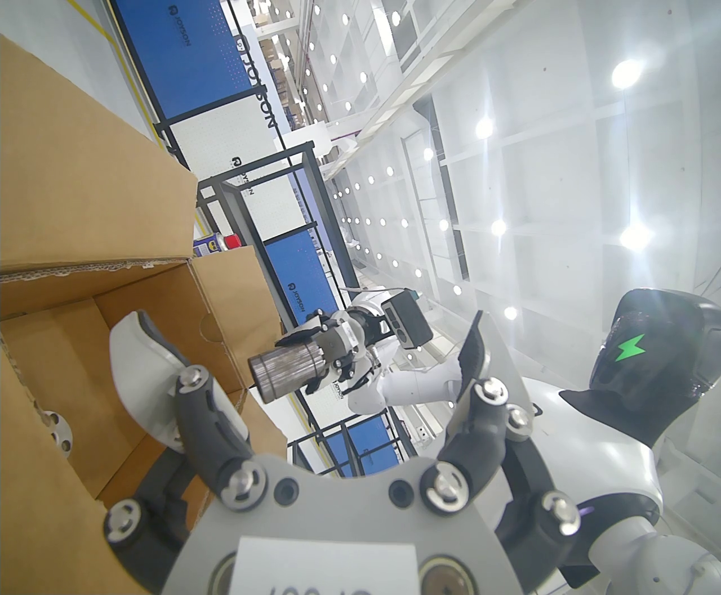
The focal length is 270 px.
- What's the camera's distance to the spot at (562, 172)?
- Around 3980 millimetres.
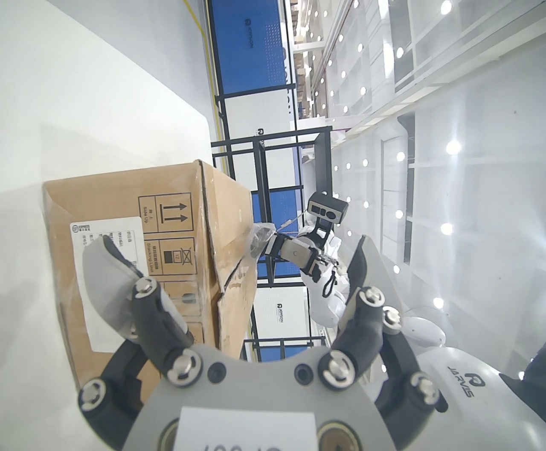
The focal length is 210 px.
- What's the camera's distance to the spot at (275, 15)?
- Around 2479 millimetres.
